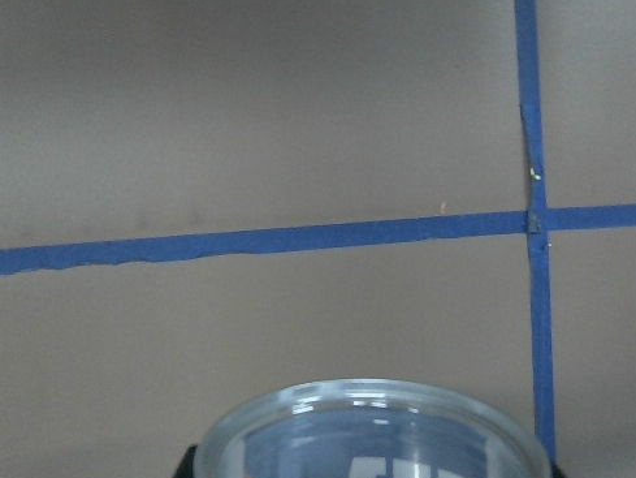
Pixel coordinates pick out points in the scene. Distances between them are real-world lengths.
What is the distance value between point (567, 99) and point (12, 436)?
266 mm

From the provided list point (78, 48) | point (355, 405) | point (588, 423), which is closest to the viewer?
point (355, 405)

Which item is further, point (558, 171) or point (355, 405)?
point (558, 171)

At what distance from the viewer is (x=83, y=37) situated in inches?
8.84

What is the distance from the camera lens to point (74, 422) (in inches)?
9.18

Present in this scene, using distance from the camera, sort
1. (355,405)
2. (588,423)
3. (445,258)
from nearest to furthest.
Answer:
(355,405), (445,258), (588,423)

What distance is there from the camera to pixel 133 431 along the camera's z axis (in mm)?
238

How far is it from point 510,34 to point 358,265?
11.7cm

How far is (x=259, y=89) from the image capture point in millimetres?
239

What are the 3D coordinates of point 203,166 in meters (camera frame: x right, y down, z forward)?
(-0.045, -0.028, 0.236)

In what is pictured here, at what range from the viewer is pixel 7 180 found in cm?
22.2

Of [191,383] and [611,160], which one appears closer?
[191,383]

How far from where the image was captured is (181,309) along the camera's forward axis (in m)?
0.24

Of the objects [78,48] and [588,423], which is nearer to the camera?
[78,48]

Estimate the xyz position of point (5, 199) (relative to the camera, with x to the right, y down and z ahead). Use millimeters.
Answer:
(-116, -14, 223)

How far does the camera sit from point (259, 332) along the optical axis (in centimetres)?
24.5

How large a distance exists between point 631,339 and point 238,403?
18.2cm

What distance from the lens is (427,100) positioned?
252 mm

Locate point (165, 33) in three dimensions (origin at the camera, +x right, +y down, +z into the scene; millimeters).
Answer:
(-58, -78, 230)

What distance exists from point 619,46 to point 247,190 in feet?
0.58

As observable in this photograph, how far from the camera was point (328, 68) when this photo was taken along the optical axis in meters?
0.24

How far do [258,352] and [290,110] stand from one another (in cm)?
9.9

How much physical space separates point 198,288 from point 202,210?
0.03 m
